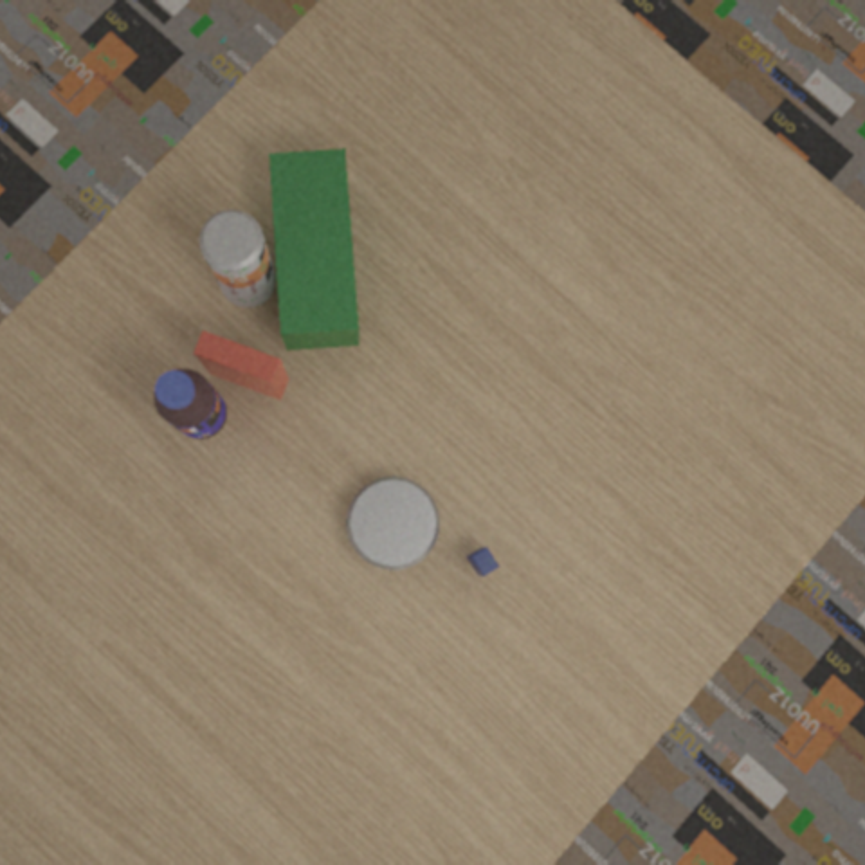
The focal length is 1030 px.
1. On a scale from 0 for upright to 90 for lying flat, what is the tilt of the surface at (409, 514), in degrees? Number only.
90
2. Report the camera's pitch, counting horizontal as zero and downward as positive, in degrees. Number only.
82
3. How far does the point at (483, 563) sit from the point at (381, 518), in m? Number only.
0.10
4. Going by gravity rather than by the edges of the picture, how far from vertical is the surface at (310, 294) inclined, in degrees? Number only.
90
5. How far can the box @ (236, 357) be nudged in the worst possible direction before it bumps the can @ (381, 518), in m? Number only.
0.11
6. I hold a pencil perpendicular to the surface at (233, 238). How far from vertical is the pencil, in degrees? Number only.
0
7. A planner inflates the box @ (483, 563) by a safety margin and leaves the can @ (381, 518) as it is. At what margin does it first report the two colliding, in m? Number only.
0.03
